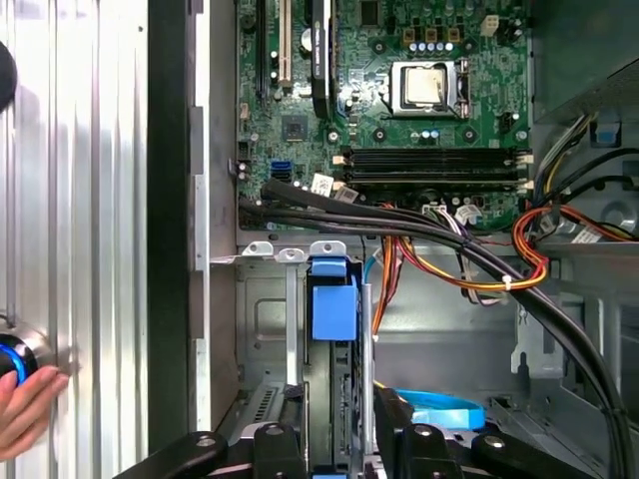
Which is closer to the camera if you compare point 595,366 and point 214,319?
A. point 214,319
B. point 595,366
B.
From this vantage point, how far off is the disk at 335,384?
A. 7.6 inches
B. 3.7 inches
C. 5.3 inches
A.
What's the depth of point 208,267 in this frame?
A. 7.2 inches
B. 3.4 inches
A.
